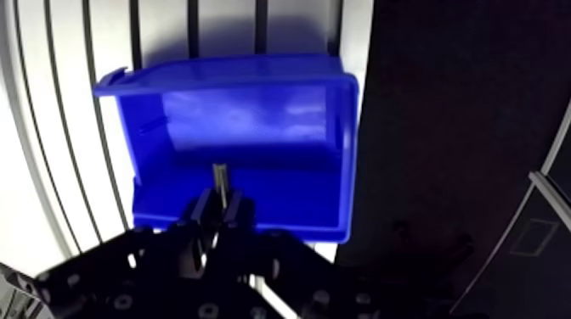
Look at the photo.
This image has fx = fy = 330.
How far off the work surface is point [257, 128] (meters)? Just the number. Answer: 0.000
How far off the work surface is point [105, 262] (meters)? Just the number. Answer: 0.160
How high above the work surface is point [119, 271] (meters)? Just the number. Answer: 0.157
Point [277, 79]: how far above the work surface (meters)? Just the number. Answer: 0.075
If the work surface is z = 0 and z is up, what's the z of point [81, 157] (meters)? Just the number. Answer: 0.000
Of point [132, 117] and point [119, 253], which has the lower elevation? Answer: point [132, 117]
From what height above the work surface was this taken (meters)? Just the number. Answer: 0.225
